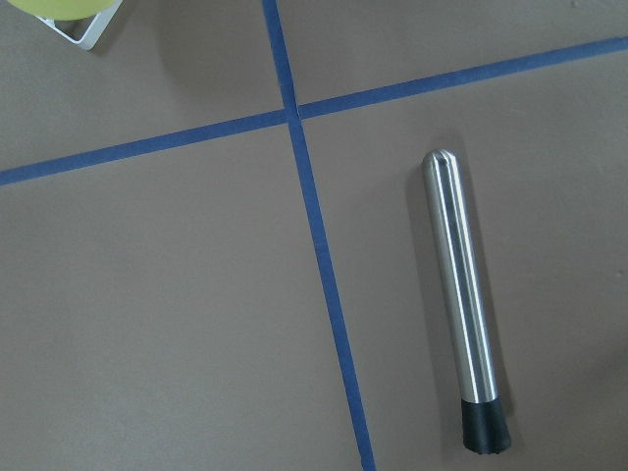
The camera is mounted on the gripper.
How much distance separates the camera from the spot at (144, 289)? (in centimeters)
32.7
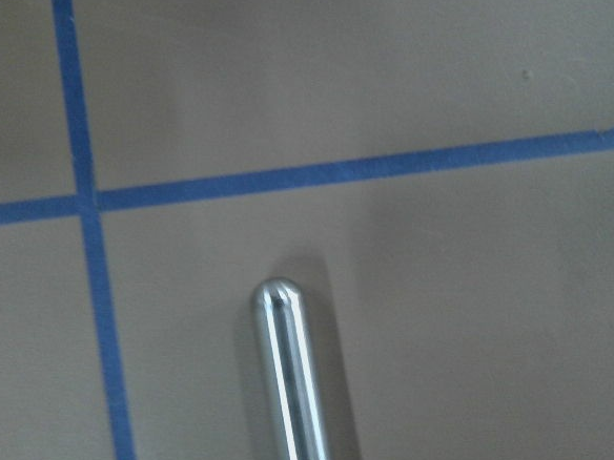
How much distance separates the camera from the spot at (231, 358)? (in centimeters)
22.5
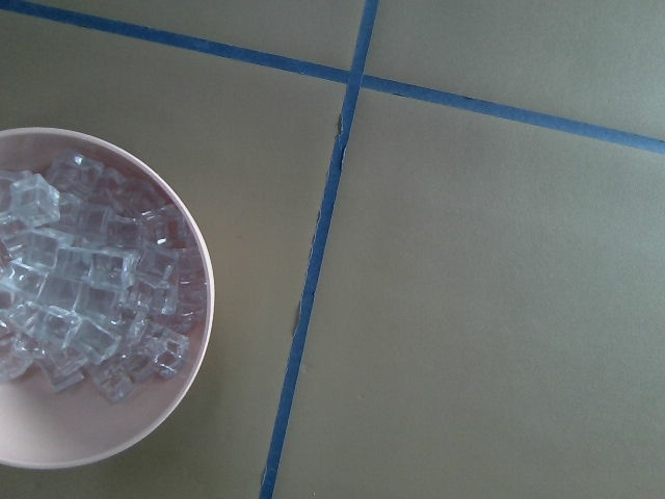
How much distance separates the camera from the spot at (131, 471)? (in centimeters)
38.2
